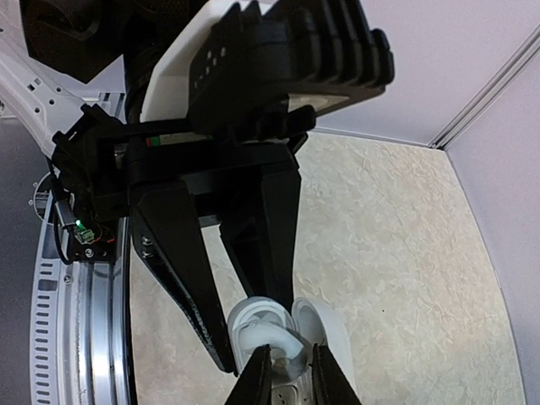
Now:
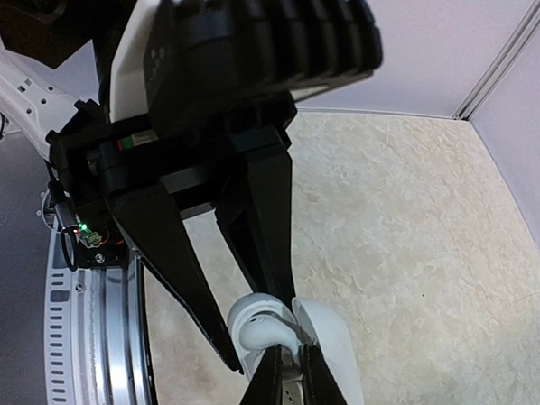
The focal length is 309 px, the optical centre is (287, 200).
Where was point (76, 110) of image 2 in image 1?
[82, 113]
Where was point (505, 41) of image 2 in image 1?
[488, 79]
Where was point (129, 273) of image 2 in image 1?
[115, 269]
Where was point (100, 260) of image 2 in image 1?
[89, 254]
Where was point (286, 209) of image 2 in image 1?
moved
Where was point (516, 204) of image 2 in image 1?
[480, 233]
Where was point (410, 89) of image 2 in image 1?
[391, 116]
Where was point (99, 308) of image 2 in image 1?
[85, 299]
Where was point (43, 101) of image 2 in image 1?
[51, 102]
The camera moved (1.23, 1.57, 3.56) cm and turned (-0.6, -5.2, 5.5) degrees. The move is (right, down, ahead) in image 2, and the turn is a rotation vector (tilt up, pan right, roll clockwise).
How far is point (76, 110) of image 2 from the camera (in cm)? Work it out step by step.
In image 1: (82, 113)
Lens distortion: too large to triangulate
Estimated depth ≈ 25.2 cm
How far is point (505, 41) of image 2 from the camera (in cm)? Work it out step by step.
In image 1: (488, 79)
Lens distortion: too large to triangulate
Estimated depth ≈ 49.8 cm
